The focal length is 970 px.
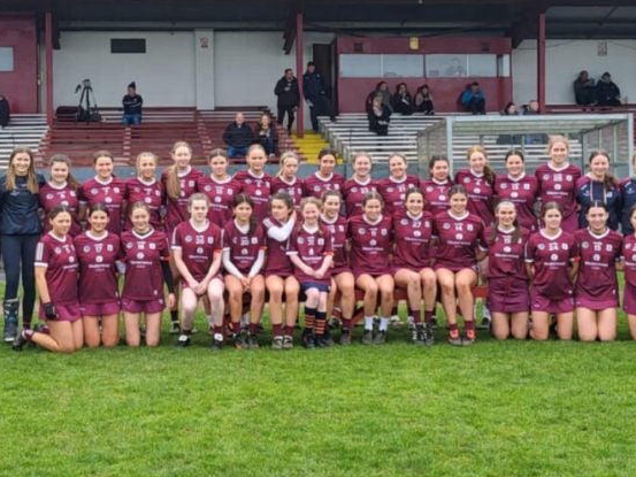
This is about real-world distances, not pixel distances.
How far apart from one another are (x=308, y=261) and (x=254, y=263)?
1.48 feet

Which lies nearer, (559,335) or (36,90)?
(559,335)

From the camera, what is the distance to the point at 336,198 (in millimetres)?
8043

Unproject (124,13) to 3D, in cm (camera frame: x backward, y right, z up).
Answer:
(-2466, -498, 581)

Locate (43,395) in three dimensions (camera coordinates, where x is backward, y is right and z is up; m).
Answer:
(-6.04, -1.73, -1.00)

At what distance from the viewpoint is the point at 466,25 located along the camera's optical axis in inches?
1033

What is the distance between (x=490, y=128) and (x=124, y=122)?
417 inches

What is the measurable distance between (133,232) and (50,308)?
945 millimetres

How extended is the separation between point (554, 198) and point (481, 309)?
5.73 ft

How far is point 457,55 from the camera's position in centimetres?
2639

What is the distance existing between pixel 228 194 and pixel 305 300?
1.34 meters

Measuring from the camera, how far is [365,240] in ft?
27.0

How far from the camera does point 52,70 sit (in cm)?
2491

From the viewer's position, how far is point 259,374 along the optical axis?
669 cm

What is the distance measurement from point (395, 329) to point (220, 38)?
18595 millimetres

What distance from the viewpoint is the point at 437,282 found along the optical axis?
8.16 meters

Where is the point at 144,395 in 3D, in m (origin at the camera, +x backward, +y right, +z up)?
(-6.00, -1.09, -0.98)

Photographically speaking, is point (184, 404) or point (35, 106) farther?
point (35, 106)

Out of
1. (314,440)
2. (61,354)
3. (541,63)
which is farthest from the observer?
(541,63)

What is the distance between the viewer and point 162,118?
83.1 ft

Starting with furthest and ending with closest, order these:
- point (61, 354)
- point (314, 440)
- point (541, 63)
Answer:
point (541, 63) > point (61, 354) > point (314, 440)

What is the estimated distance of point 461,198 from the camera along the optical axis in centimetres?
816
